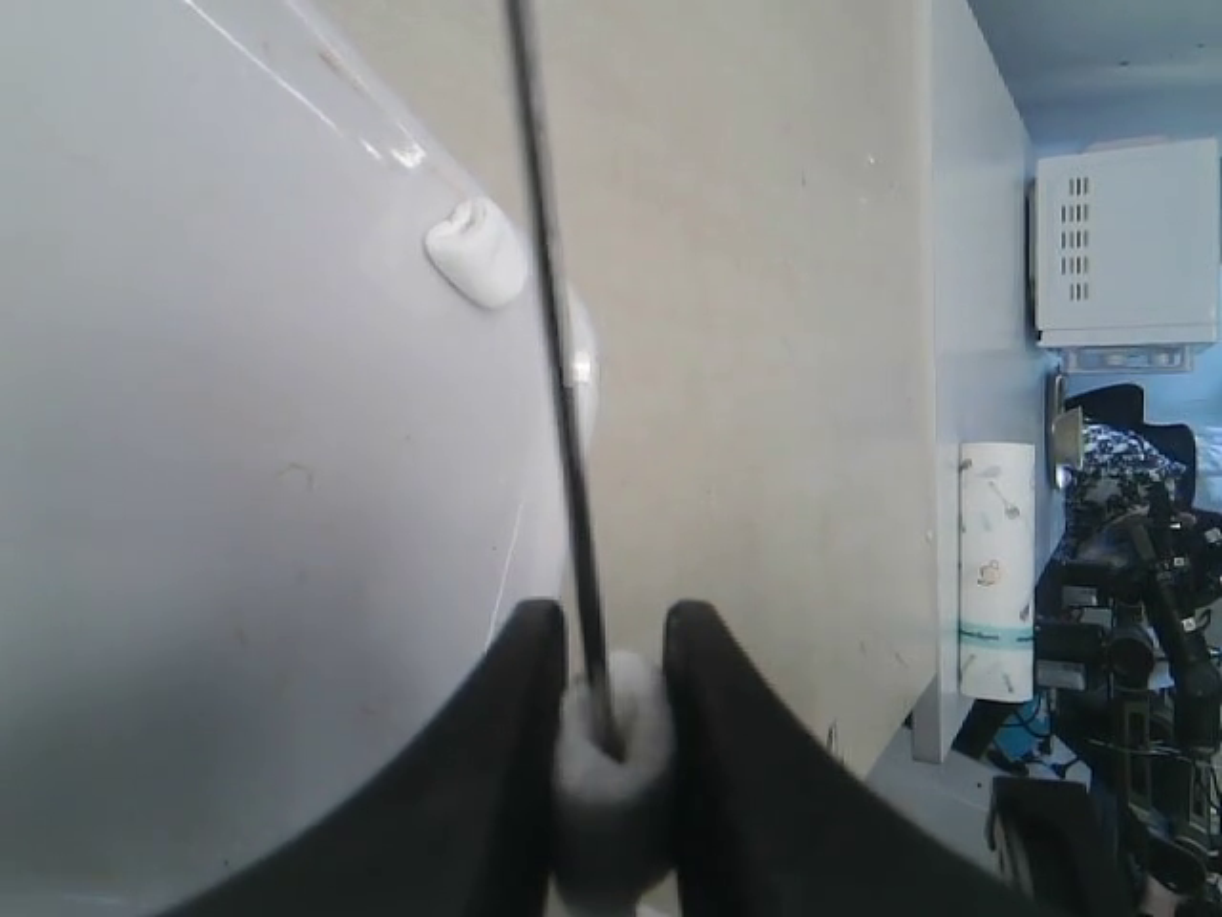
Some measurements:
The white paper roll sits 0.870 meters from the camera.
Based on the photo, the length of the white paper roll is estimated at 0.233 meters.
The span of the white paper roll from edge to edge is 0.063 meters.
